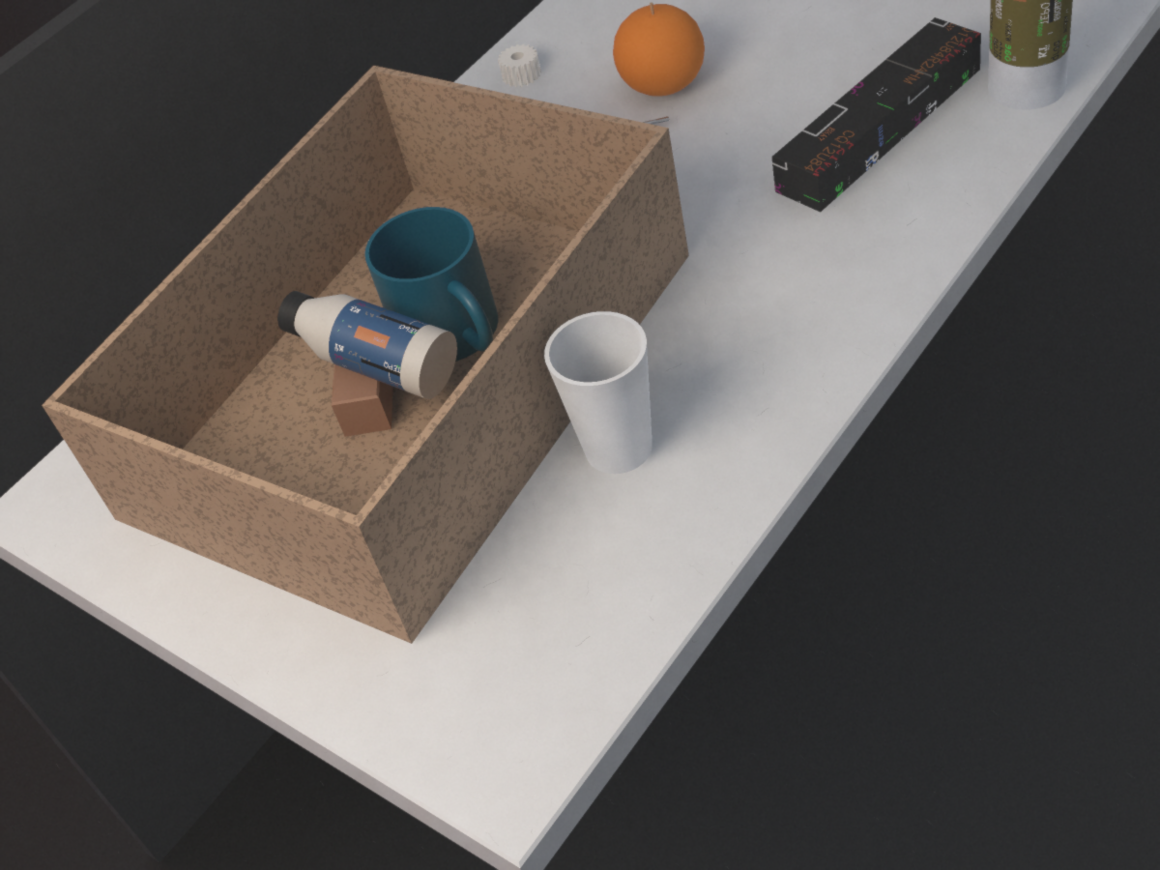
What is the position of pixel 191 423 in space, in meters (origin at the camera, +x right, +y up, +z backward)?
(-0.281, 0.008, -1.110)

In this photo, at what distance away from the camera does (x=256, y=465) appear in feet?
3.56

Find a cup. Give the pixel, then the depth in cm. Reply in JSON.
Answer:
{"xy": [609, 403], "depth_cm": 96.4}

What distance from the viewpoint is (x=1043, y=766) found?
5.261ft

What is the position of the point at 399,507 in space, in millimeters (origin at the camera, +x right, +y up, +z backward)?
(-107, -43, -906)

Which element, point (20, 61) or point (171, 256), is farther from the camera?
point (171, 256)

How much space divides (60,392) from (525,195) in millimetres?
391

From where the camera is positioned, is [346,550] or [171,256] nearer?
[346,550]

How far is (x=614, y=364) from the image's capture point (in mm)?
1016

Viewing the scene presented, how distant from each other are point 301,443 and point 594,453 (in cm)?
22.3

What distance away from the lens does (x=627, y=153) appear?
1100mm

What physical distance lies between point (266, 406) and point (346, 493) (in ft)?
0.38

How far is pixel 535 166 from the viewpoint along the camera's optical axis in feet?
3.82

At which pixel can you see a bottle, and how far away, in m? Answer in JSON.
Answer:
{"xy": [372, 341], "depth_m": 1.037}

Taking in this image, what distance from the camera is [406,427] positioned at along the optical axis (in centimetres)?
108.4

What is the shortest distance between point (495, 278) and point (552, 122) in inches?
5.12

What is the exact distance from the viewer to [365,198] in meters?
1.21

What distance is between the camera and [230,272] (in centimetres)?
110.0

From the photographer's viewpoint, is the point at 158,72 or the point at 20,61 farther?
the point at 158,72
